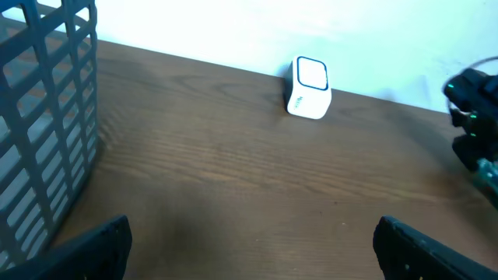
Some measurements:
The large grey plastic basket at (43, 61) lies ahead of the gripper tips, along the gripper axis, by 3.5 inches.
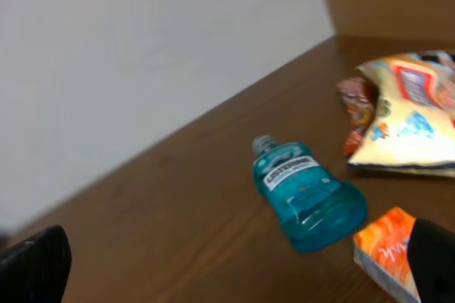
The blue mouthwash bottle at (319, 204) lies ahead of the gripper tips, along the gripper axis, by 6.8 inches.
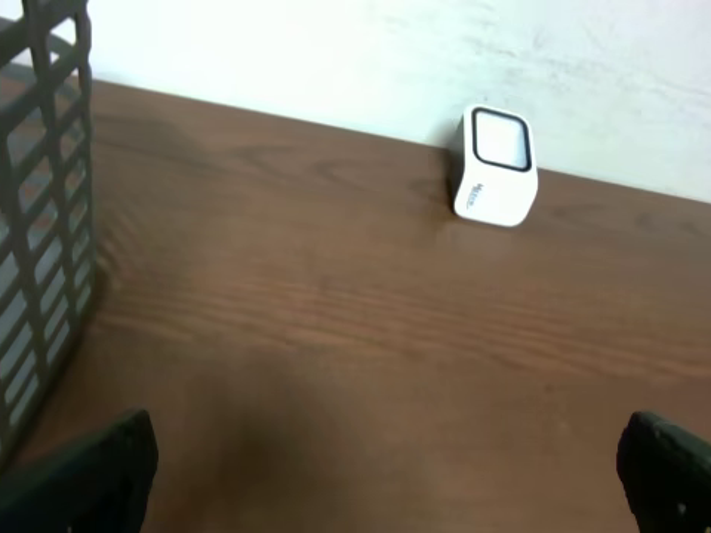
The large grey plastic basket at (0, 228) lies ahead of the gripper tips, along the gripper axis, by 4.2 inches.
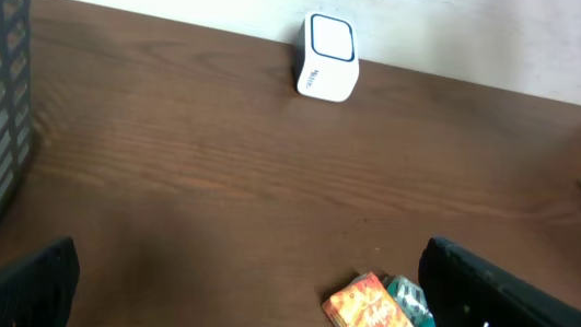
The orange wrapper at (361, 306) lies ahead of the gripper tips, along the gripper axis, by 5.4 inches.
